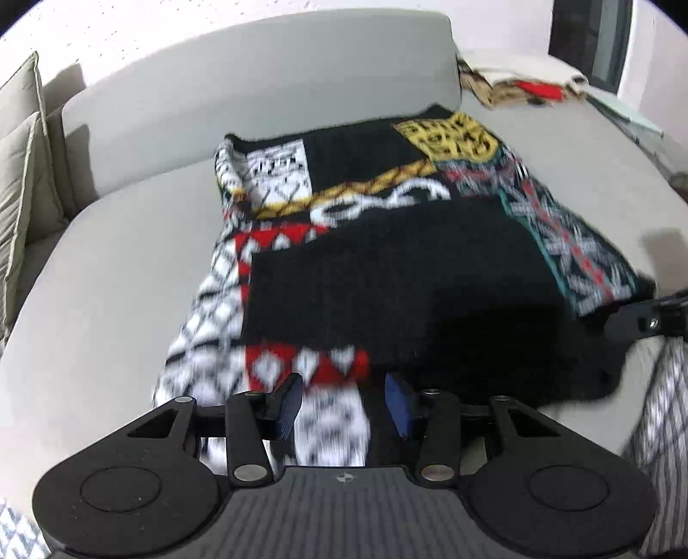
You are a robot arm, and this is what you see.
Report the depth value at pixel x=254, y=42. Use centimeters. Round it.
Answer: 42 cm
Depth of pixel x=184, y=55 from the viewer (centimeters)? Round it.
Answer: 41 cm
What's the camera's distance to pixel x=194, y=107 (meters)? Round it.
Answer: 0.47 m
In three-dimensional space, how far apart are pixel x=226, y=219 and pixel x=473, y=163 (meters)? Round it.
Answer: 0.33 m
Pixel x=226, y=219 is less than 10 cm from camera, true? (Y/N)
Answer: N
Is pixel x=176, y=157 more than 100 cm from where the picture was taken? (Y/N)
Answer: N
